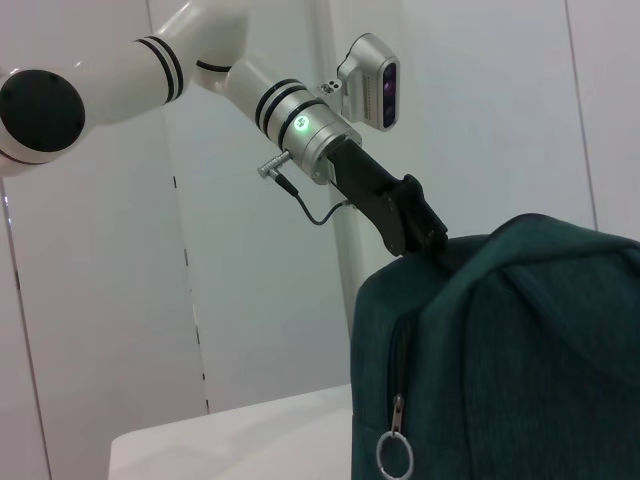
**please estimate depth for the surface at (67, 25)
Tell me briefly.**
The distance from the camera to the surface at (67, 25) is 124.3 centimeters.

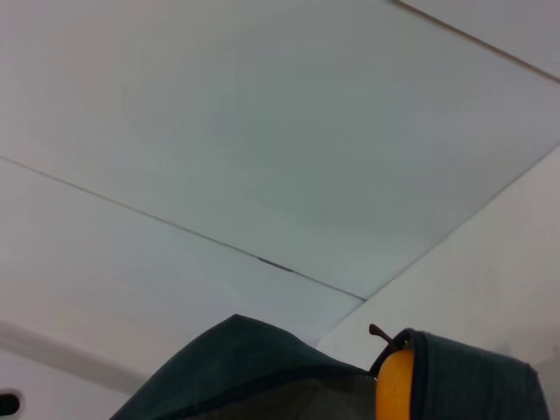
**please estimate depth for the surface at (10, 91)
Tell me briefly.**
The distance from the camera to the surface at (10, 91) is 46.7 centimeters.

